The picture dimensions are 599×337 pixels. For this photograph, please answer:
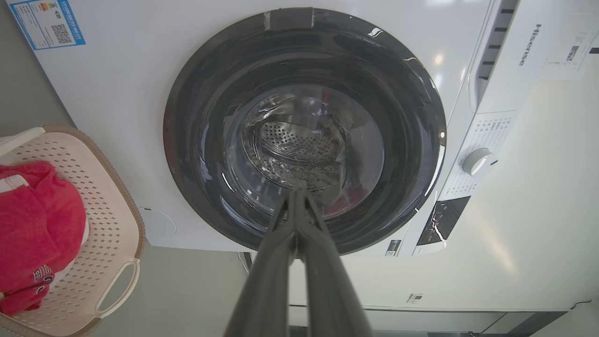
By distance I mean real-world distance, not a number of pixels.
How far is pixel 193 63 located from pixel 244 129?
0.143 meters

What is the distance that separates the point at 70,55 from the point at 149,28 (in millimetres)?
189

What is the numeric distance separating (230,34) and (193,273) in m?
1.025

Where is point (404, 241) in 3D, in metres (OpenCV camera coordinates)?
(0.284, 0.173, 0.615)

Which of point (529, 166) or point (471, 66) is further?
point (529, 166)

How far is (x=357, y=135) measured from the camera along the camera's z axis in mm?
441

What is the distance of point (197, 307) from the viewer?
41.68 inches

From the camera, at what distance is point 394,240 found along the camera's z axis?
0.609m

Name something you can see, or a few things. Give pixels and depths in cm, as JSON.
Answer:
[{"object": "laundry basket", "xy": [107, 224], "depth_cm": 48.3}]

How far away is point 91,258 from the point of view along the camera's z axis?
465 millimetres

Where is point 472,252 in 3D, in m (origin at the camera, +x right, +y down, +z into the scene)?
(0.587, 0.251, 0.754)

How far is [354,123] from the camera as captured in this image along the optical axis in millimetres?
429

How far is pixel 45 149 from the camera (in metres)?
0.383

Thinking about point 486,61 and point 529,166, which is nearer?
point 486,61

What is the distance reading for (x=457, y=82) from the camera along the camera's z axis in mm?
405

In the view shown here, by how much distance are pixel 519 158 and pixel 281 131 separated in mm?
586

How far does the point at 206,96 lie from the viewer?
0.394 metres
